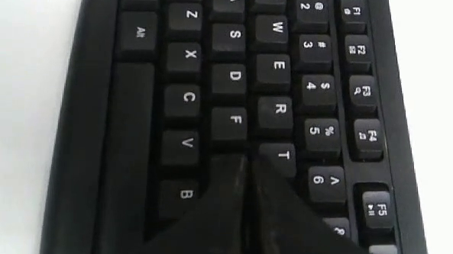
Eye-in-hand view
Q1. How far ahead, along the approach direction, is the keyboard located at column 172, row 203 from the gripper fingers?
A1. about 1.6 cm

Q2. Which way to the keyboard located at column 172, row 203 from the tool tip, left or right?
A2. left

